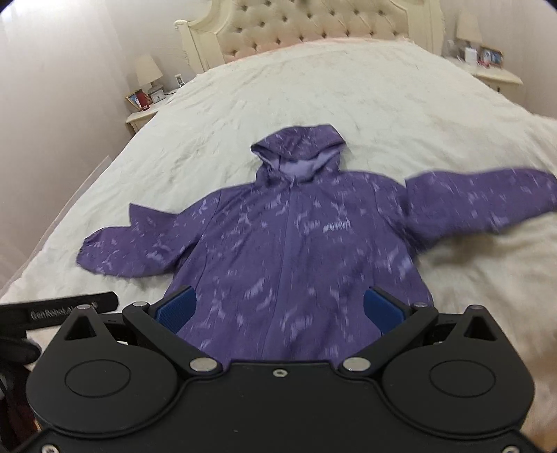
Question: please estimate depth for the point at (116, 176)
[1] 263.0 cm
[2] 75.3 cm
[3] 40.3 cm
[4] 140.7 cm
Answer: 2

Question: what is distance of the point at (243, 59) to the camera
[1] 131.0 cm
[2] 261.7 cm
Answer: 1

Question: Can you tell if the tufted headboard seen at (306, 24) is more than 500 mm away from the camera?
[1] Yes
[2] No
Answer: 1

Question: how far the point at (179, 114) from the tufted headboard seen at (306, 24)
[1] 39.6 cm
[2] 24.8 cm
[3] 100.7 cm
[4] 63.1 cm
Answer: 3

